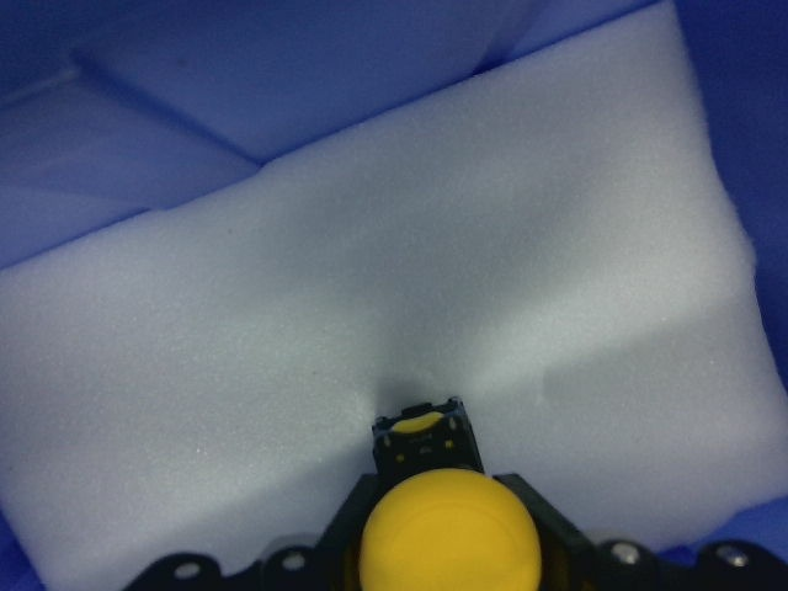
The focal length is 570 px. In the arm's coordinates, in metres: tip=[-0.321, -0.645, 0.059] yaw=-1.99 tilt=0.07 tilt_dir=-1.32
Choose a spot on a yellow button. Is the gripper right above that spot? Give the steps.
Yellow button: pixel (450, 530)
Going straight down, the gripper lands at: (438, 501)
Error right in the picture ≈ -0.002 m
Error up in the picture ≈ 0.010 m (measured parallel to the ground, though from here the point appears below the landing spot)
Picture right, in the arm's axes = (cos(yaw), sin(yaw)) = (cos(-1.99), sin(-1.99)) = (-0.407, -0.913)
Picture up, in the arm's axes = (-sin(yaw), cos(yaw)) = (0.913, -0.407)
Move = error right × picture right + error up × picture up = -0.002 × (-0.407, -0.913) + 0.010 × (0.913, -0.407) = (0.010, -0.002) m
New position = tip + move = (-0.321, -0.645) + (0.010, -0.002) = (-0.311, -0.647) m
Length of the move = √(0.010² + (-0.002)²) = 0.010 m
Lined up (within 0.02 m)? 0.010 < 0.02, so yes
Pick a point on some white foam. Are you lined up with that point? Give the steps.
White foam: pixel (521, 245)
Going straight down, the gripper lands at: (438, 501)
Error right in the picture ≈ 0.033 m
Error up in the picture ≈ 0.072 m
Picture right, in the arm's axes = (cos(yaw), sin(yaw)) = (cos(-1.99), sin(-1.99)) = (-0.407, -0.913)
Picture up, in the arm's axes = (-sin(yaw), cos(yaw)) = (0.913, -0.407)
Move = error right × picture right + error up × picture up = 0.033 × (-0.407, -0.913) + 0.072 × (0.913, -0.407) = (0.052, -0.059) m
New position = tip + move = (-0.321, -0.645) + (0.052, -0.059) = (-0.269, -0.704) m
Length of the move = √(0.052² + (-0.059)²) = 0.079 m
Lined up (within 0.02 m)? 0.079 ≥ 0.02, so no
